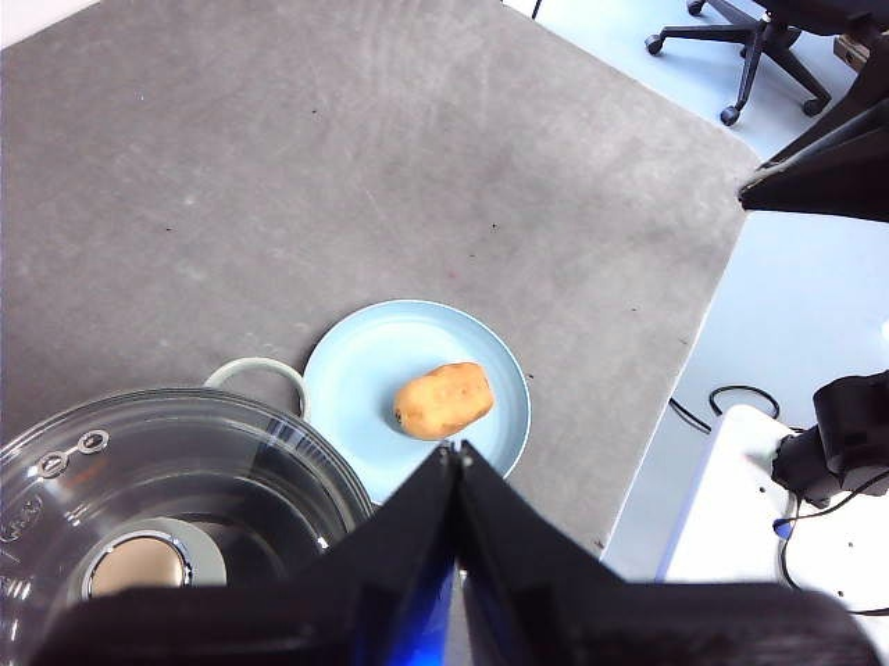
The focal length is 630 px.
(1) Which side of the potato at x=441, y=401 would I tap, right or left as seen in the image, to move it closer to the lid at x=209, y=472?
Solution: right
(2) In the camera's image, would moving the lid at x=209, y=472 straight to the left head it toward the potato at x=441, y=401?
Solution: no
